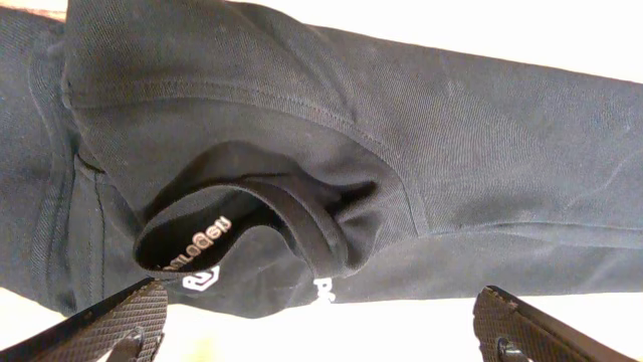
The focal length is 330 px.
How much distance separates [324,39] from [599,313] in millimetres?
348

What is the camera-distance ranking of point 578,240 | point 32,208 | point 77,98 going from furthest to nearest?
point 578,240 > point 32,208 > point 77,98

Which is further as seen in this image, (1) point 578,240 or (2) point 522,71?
(1) point 578,240

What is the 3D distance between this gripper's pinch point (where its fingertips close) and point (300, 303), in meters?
0.15

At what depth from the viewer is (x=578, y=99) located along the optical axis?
203mm

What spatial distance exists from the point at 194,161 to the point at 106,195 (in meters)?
0.06

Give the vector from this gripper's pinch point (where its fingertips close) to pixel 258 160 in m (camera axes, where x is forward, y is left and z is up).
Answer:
(0.081, 0.034, 0.045)

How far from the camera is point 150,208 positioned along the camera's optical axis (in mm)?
176

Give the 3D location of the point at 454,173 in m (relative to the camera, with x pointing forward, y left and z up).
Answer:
(0.205, -0.083, 0.005)

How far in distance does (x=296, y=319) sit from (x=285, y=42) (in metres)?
0.19

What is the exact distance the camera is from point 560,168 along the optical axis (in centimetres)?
22.2

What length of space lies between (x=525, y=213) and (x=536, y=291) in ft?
0.29

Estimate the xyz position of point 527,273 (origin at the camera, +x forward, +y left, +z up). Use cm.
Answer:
(26.3, -16.7, -7.4)

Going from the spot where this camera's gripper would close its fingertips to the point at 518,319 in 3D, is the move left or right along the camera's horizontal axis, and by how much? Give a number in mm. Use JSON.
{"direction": "right", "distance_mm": 46}

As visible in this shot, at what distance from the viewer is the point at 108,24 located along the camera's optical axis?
0.14 m

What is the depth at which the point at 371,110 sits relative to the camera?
0.590 feet

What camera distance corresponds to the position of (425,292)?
9.99 inches

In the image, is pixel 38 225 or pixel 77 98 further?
pixel 38 225

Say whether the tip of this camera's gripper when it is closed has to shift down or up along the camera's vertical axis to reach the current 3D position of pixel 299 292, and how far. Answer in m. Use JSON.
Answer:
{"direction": "down", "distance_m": 0.044}

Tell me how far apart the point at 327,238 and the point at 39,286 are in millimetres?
176

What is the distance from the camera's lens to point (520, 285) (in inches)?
10.51

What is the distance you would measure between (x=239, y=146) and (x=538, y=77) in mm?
178

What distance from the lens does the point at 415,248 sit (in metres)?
0.23

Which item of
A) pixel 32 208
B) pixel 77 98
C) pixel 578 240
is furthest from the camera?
pixel 578 240

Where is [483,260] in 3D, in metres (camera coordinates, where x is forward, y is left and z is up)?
(0.249, -0.123, -0.060)

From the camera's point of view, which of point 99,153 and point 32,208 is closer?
point 99,153

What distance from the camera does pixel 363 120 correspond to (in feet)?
0.59
